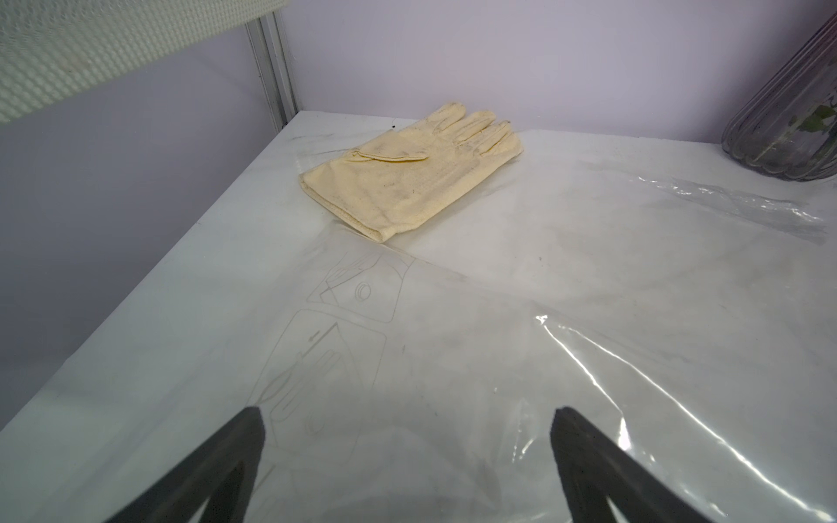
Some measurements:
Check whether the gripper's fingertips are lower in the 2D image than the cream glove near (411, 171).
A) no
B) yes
B)
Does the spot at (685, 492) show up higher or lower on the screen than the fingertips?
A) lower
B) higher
A)
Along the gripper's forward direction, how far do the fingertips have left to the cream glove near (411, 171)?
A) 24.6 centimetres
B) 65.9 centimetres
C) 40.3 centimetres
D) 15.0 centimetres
A)
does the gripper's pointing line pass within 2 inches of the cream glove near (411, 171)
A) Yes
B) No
A)
